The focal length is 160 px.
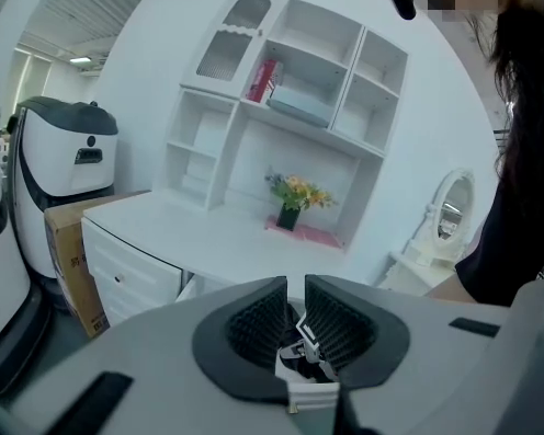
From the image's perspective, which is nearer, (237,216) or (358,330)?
(358,330)

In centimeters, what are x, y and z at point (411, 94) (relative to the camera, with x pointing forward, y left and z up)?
(69.1, -92.1, 80.8)

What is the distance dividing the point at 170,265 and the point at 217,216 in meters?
0.364

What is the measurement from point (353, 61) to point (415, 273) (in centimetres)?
124.1

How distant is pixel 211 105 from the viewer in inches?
28.71

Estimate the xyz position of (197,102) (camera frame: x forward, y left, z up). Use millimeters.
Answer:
(708, 398, 579)

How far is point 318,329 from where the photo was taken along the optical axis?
0.099 metres

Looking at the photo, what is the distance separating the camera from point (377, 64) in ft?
2.061

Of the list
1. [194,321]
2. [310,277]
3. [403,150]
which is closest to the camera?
[194,321]

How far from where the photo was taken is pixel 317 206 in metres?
0.952

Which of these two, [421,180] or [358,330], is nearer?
[358,330]

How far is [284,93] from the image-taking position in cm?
50.8

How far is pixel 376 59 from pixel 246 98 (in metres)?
0.827

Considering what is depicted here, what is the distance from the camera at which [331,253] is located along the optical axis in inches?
29.30

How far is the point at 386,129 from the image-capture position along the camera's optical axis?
626 millimetres

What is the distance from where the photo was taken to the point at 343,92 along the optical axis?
0.557 metres

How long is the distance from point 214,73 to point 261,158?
484mm

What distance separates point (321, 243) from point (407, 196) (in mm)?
747

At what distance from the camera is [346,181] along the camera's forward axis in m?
0.904

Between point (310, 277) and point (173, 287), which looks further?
point (173, 287)

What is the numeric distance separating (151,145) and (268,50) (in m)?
0.864

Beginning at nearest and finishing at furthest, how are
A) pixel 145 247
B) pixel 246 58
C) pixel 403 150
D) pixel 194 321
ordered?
pixel 194 321, pixel 145 247, pixel 246 58, pixel 403 150

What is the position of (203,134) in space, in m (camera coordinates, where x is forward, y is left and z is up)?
(0.856, 0.404, 0.468)
